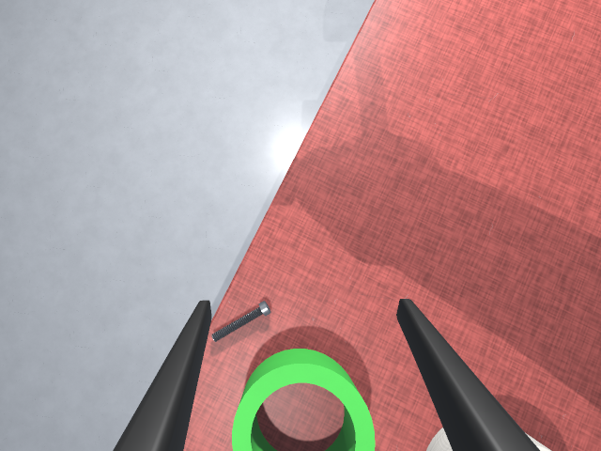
Taking depth into account, the bolt at 241,321 and pixel 65,363 are 95 centimetres apart.
A string stretched from pixel 185,177 to pixel 470,162 would measure 86 centimetres.
Measured in 3D, the distance from pixel 408,113 to pixel 150,283 is 88 centimetres.
